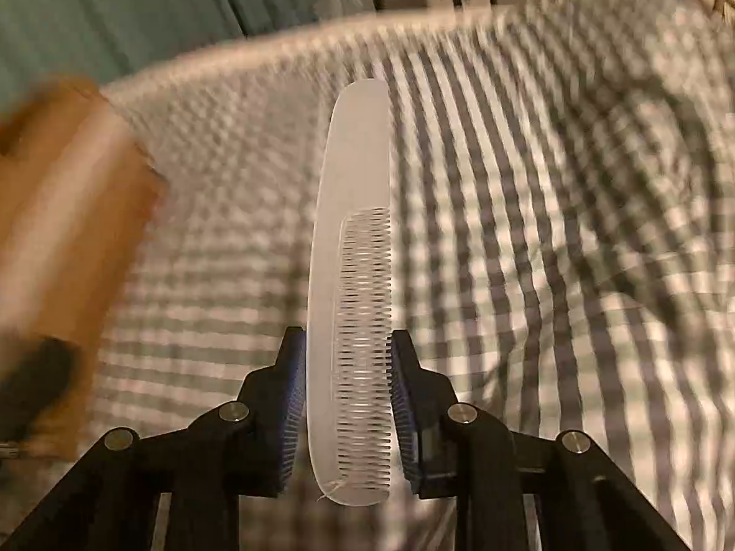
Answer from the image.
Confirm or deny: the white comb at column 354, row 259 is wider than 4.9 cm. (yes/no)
no
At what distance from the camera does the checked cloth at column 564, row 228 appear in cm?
19.5
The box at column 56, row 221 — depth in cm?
19.9
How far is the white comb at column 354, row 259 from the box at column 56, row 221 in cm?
20.5
